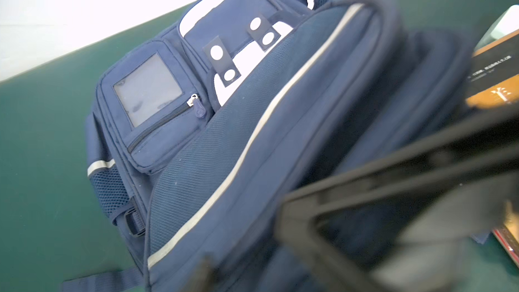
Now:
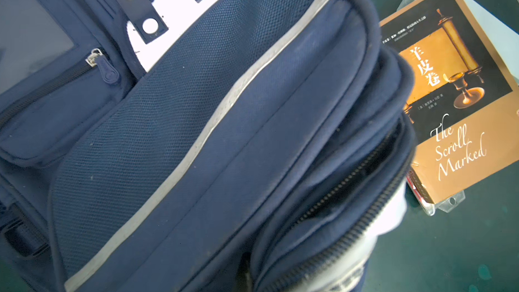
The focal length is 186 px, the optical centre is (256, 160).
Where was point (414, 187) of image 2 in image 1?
[510, 248]
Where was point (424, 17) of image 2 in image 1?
[508, 57]
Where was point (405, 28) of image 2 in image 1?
[483, 69]
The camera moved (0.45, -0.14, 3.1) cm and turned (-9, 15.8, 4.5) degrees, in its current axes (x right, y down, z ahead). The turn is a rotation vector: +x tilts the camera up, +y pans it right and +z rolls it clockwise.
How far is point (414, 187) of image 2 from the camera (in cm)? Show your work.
Same point in image 1: (510, 248)
Lens distortion: small, but non-square pixels can throw off triangulation
Estimated depth ≈ 23.0 cm
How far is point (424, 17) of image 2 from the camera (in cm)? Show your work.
Same point in image 1: (508, 57)
Lens distortion: small, but non-square pixels can throw off triangulation
Estimated depth ≈ 23.0 cm
